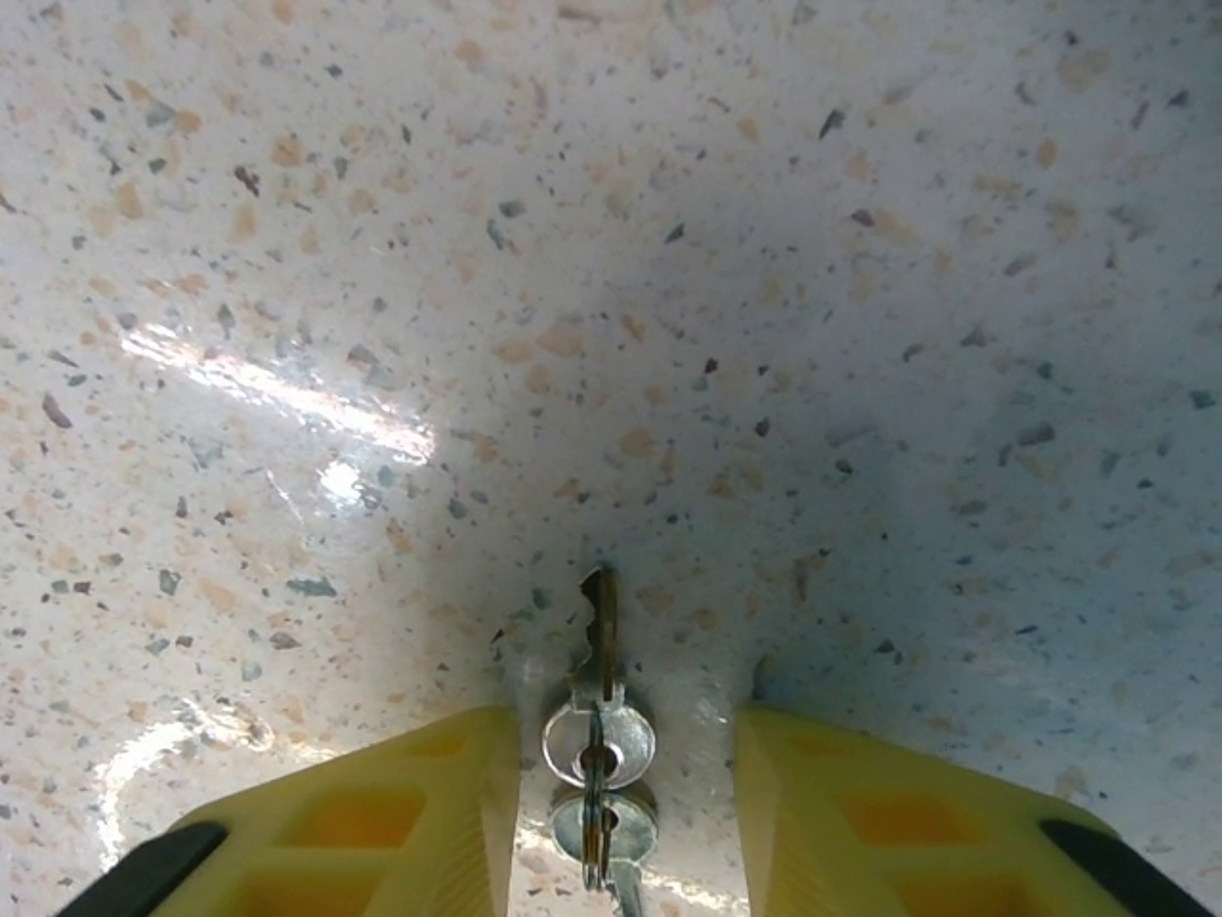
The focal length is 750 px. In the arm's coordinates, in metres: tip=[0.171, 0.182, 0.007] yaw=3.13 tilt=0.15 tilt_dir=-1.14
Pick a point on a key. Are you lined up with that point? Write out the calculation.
Key: at (602, 633)
Where the gripper would land: (624, 743)
Gap right in the picture ≈ -0.002 m
Gap up in the picture ≈ 0.016 m
Picture right, in the arm's axes = (cos(yaw), sin(yaw)) = (cos(3.13), sin(3.13)) = (-1.000, 0.012)
Picture up, in the arm's axes = (-sin(yaw), cos(yaw)) = (-0.012, -1.000)
Move = gap right × picture right + gap up × picture up = -0.002 × (-1.000, 0.012) + 0.016 × (-0.012, -1.000) = (0.002, -0.016) m
Goal = tip + move = (0.171, 0.182) + (0.002, -0.016) = (0.173, 0.166) m
Distance to move = √(0.002² + (-0.016)²) = 0.016 m
Lined up (within 0.02 m)? 0.016 < 0.02, so yes
